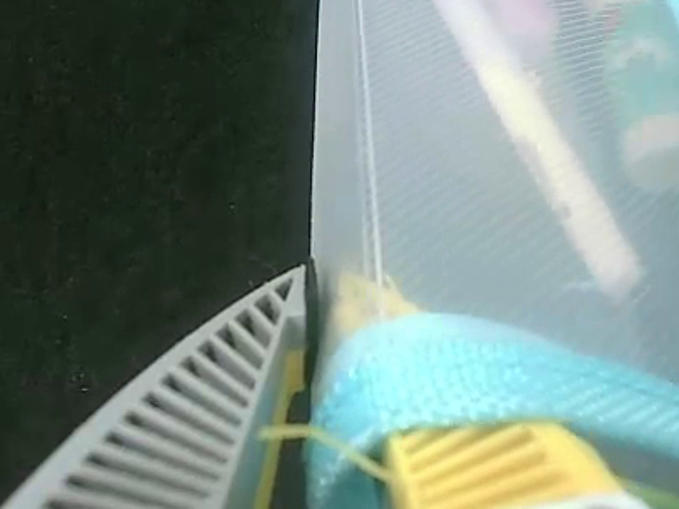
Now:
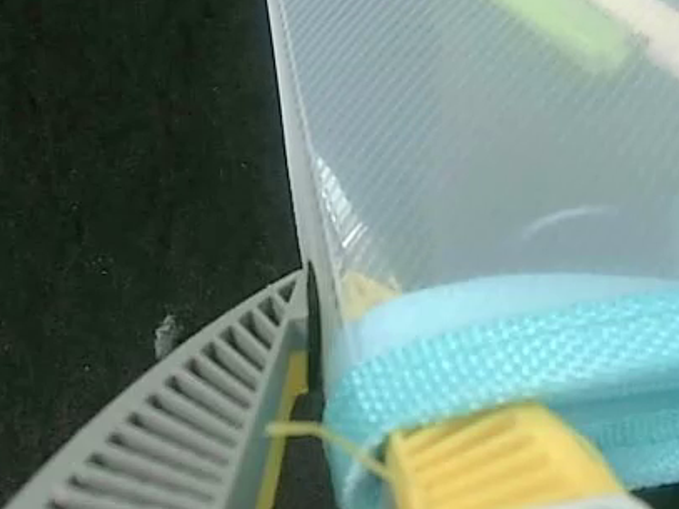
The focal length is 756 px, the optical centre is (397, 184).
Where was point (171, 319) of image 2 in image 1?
hidden
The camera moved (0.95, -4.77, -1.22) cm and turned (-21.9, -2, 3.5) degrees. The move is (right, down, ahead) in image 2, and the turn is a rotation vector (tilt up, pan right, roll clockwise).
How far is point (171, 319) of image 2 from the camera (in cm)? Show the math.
In image 1: hidden, so can't triangulate
Estimated depth ≈ 22.5 cm
